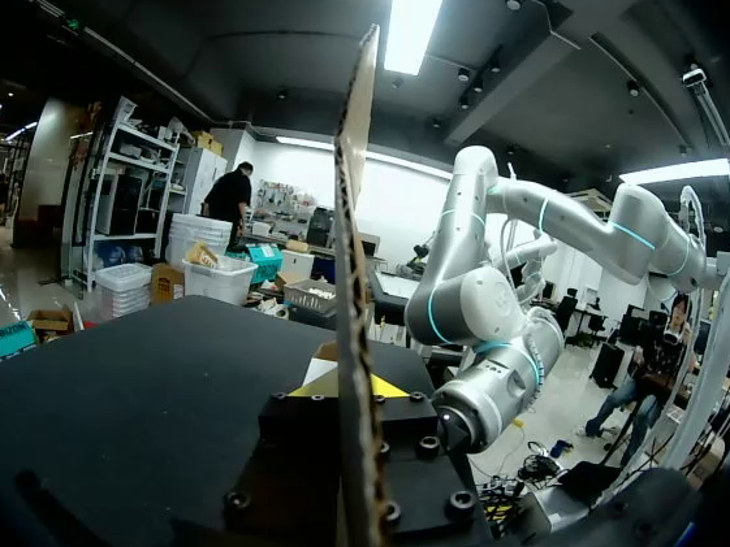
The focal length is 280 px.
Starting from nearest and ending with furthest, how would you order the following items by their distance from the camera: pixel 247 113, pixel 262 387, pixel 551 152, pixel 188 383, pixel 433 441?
pixel 433 441 → pixel 188 383 → pixel 262 387 → pixel 551 152 → pixel 247 113

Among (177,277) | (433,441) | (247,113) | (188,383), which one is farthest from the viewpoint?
(247,113)

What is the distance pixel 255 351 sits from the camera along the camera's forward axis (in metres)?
0.492

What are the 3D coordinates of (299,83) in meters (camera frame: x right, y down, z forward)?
(-1.015, -3.089, 3.595)

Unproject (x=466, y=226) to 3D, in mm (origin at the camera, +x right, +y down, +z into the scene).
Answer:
(167, -76, 425)

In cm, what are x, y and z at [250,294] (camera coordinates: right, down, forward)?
(-68.6, 12.6, 154.7)

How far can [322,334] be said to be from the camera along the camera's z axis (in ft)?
2.206

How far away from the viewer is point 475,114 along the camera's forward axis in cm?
298.8

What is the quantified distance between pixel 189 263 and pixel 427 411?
134.2 centimetres

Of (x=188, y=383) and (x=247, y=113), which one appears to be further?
(x=247, y=113)

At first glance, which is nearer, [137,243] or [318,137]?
[137,243]

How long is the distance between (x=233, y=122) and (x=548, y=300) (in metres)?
7.437

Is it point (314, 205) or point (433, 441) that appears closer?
point (433, 441)

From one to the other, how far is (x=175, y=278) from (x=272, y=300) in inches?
32.82

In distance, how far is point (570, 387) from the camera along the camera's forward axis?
2465mm

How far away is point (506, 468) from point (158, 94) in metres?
5.798

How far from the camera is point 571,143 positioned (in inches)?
120.40

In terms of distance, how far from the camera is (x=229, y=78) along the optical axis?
3371 mm

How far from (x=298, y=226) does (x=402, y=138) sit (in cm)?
247.2

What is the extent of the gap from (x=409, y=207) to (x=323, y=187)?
164.7 cm

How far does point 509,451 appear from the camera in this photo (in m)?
1.296

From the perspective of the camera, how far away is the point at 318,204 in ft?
16.198

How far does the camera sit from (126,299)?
129.0 centimetres
